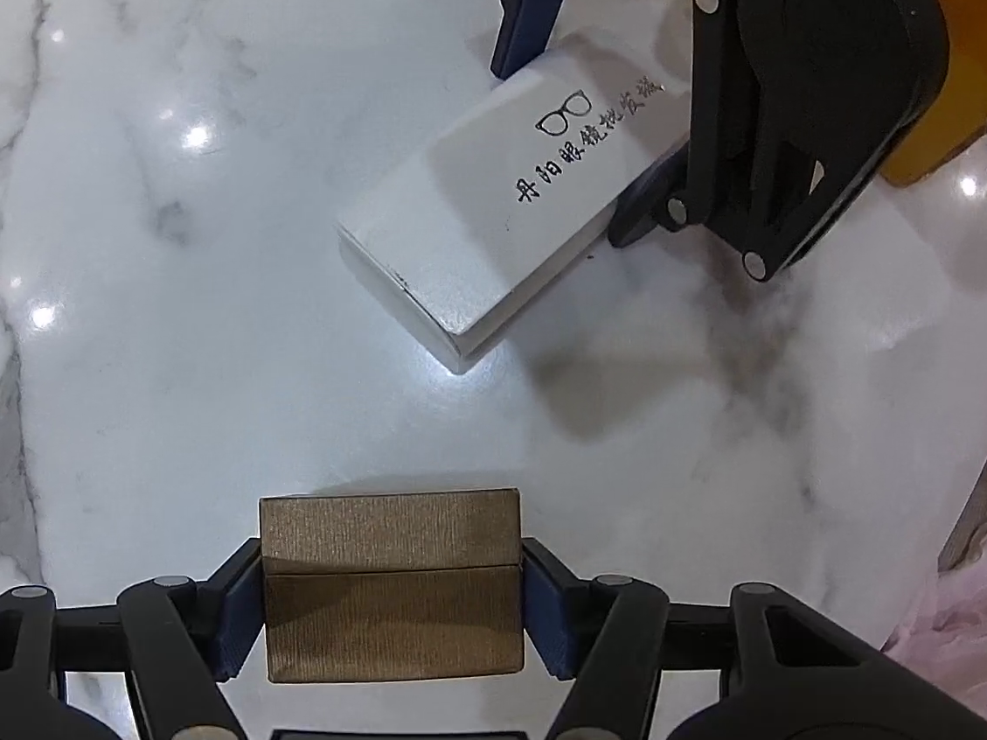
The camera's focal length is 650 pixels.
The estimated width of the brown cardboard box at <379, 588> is 2.0 inches.
